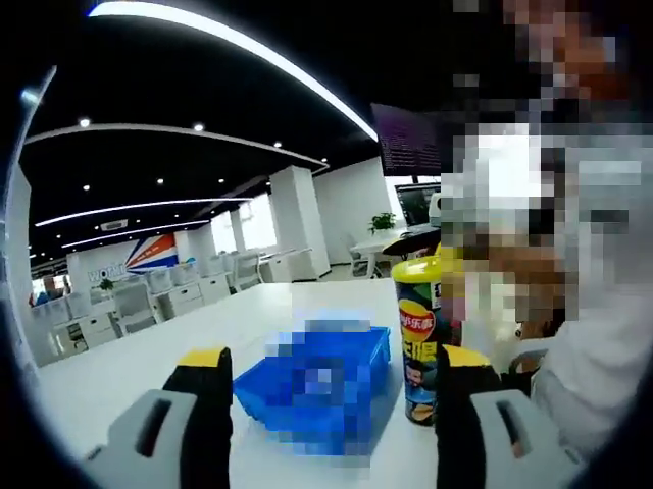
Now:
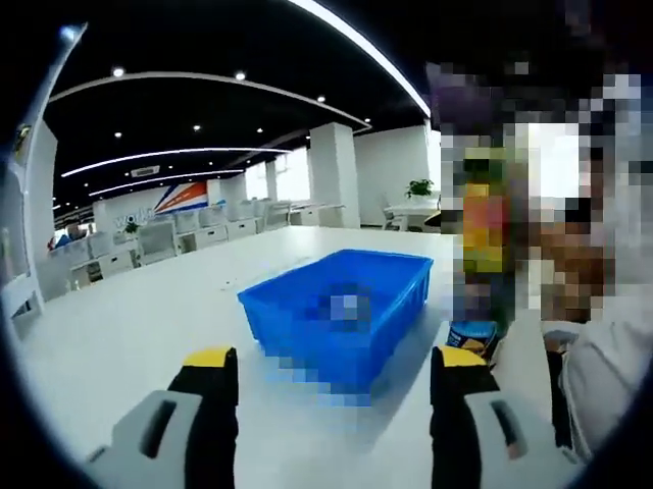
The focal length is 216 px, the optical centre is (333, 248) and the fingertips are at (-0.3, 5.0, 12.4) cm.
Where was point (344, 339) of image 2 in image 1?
[321, 411]
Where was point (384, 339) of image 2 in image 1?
[355, 407]
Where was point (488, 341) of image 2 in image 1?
[434, 404]
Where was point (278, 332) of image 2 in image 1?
[267, 414]
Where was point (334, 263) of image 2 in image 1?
[305, 341]
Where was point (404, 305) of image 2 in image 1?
[370, 372]
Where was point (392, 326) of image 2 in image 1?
[361, 395]
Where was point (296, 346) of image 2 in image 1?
[284, 424]
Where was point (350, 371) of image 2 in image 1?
[328, 439]
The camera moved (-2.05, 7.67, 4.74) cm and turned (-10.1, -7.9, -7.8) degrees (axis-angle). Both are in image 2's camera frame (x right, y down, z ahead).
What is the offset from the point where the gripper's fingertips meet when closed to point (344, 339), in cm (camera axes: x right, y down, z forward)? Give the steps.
Match in image 1: (321, 411)
Lens distortion: too large to triangulate
Estimated depth ≈ 14.7 cm
Right of the camera ≈ 0.8 cm
Down from the camera ≈ 6.6 cm
Offset = (right, down, depth) - fingertips = (0.8, 6.6, 14.7) - (-0.3, 5.0, 12.4) = (1.1, 1.6, 2.3) cm
Between the fingers? no
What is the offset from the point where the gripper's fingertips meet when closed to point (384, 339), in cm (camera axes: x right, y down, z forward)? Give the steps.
Match in image 1: (355, 407)
Lens distortion: too large to triangulate
Estimated depth ≈ 18.2 cm
Right of the camera ≈ 4.6 cm
Down from the camera ≈ 8.4 cm
Offset = (right, down, depth) - fingertips = (4.6, 8.4, 18.2) - (-0.3, 5.0, 12.4) = (4.9, 3.4, 5.8) cm
Between the fingers? no
